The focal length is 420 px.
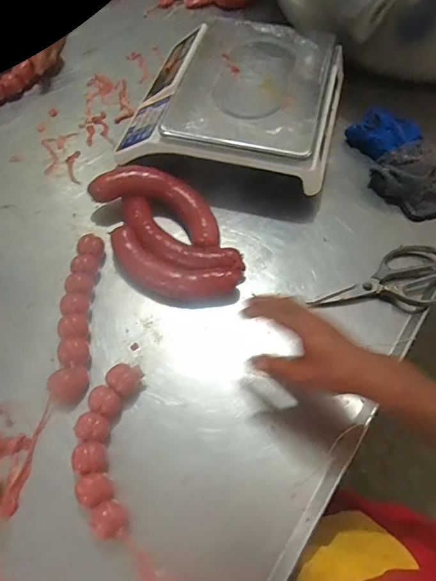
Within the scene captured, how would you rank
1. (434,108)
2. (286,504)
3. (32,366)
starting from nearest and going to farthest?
(286,504) → (32,366) → (434,108)

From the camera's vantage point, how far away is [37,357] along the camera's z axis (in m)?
0.548

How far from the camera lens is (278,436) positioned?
49.6cm

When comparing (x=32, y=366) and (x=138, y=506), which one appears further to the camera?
(x=32, y=366)

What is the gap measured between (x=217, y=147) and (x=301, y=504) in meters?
0.473

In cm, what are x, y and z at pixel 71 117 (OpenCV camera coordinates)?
(-26.2, -31.0, 75.6)

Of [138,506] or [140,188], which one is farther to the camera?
[140,188]

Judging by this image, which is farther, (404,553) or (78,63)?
(78,63)

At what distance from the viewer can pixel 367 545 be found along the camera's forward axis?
45.4 cm

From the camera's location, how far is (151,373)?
21.08 inches

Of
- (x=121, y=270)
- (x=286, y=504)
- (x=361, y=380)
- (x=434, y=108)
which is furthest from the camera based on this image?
(x=434, y=108)

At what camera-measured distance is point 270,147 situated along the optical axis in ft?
1.932

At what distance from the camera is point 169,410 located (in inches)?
20.04

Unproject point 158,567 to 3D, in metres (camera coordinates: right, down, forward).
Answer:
(-0.059, 0.275, 0.418)

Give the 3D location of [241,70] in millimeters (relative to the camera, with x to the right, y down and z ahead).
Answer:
(37, -353, 675)

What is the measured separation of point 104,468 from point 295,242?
39.6 centimetres

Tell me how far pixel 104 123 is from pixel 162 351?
447 mm

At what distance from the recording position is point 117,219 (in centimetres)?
64.2

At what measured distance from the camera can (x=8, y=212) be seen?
65.9 centimetres

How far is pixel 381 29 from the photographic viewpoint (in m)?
0.768

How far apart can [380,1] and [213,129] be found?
409 millimetres

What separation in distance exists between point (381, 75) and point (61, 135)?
2.071 ft

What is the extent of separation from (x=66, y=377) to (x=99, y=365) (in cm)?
4.1
